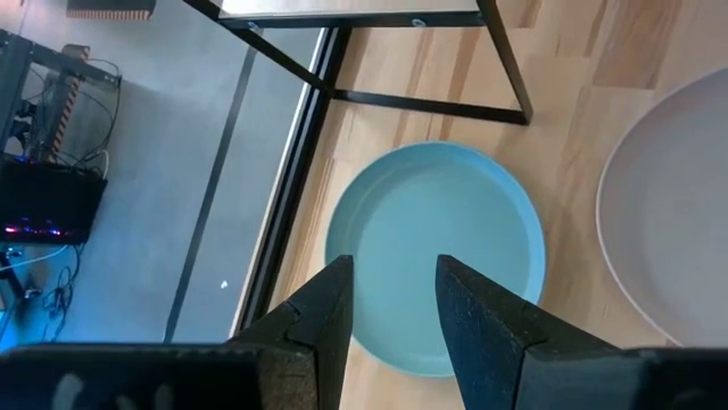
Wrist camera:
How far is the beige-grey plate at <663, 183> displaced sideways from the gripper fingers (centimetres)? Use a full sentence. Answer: The left/right gap between the gripper fingers and the beige-grey plate at <663, 183> measures 18.4 cm right.
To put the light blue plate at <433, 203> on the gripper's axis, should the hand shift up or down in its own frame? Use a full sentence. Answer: In gripper coordinates, the vertical direction toward the light blue plate at <433, 203> is down.
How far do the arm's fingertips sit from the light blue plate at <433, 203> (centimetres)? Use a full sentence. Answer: The light blue plate at <433, 203> sits 21.3 cm from the gripper's fingertips.
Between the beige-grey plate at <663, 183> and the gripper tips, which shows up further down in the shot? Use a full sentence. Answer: The gripper tips are further down in the shot.
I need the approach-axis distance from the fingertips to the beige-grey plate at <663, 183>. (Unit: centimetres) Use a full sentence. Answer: Ignoring sideways offset, the beige-grey plate at <663, 183> is ahead of the fingertips along the gripper's pointing direction by 13.4 cm.
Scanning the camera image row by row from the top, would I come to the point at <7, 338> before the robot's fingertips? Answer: No.
